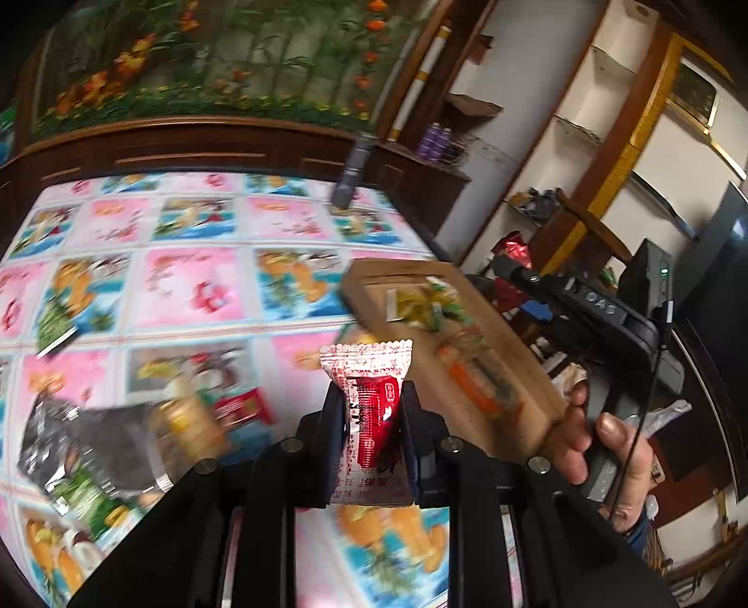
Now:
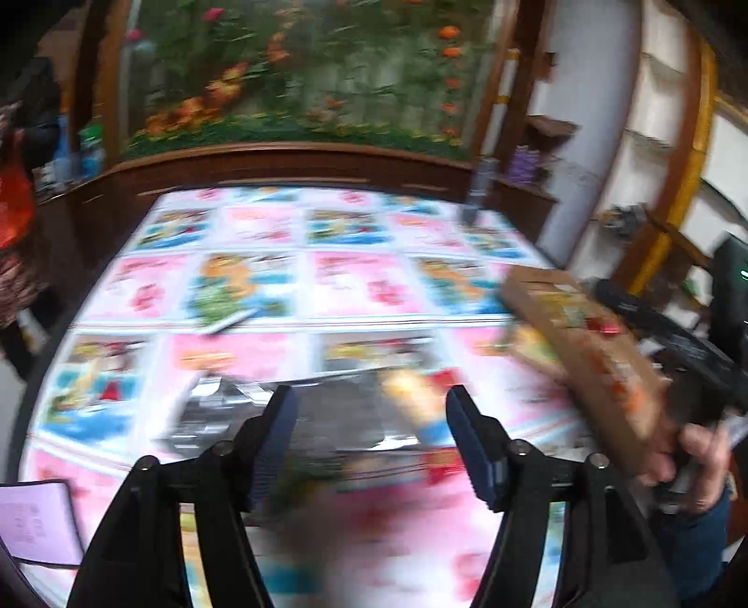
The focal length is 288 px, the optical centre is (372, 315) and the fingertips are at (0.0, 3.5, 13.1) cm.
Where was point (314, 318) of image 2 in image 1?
[132, 331]
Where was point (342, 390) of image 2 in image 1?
[117, 426]
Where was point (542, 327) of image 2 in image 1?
[379, 332]
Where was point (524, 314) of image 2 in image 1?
[360, 316]
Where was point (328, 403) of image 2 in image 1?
[104, 438]
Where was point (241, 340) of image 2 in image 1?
[69, 360]
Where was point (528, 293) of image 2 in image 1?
[368, 290]
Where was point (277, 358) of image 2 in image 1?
[94, 379]
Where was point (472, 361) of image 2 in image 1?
[285, 378]
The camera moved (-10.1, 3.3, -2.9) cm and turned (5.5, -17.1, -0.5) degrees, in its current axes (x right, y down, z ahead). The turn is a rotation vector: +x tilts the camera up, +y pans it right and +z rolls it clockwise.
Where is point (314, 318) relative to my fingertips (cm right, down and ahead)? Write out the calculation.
In image 1: (132, 331)
Lens distortion: too large to triangulate
Depth ≈ 28.8 cm
Right of the camera = (x − centre x) × depth ÷ focal length = (314 − 372) × 28.8 ÷ 288 = -5.8 cm
Down from the camera = (y − centre y) × depth ÷ focal length = (318 − 315) × 28.8 ÷ 288 = 0.3 cm
From the fingertips = (right, down, depth) − fingertips = (-5.8, 0.3, 28.8) − (0.0, 3.5, 13.1) = (-5.8, -3.2, 15.7) cm
Between the fingers? no
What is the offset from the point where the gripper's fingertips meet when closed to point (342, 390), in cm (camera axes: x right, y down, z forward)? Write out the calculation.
In image 1: (117, 426)
Lens distortion: too large to triangulate
Depth ≈ 18.2 cm
Right of the camera ≈ -1.9 cm
Down from the camera ≈ 4.9 cm
From the fingertips = (right, down, depth) − fingertips = (-1.9, 4.9, 18.2) − (0.0, 3.5, 13.1) = (-1.9, 1.4, 5.1) cm
Between the fingers? no
